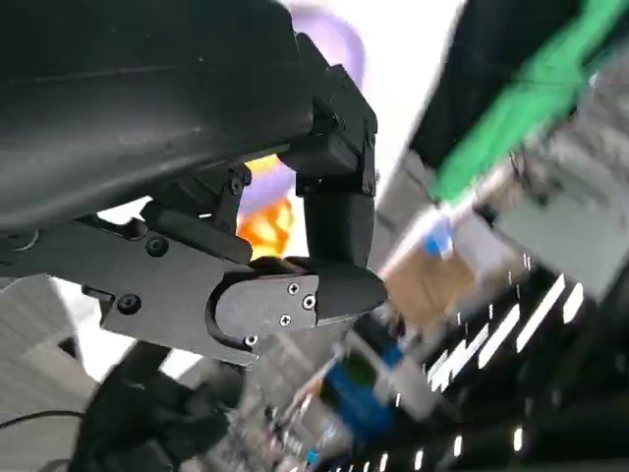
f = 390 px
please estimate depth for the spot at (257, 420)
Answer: 3.750 m
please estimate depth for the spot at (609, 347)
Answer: 3.564 m
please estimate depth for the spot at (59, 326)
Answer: 1.429 m
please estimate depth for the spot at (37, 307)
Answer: 1.276 m
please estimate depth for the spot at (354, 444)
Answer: 4.729 m
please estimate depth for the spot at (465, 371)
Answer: 4.777 m
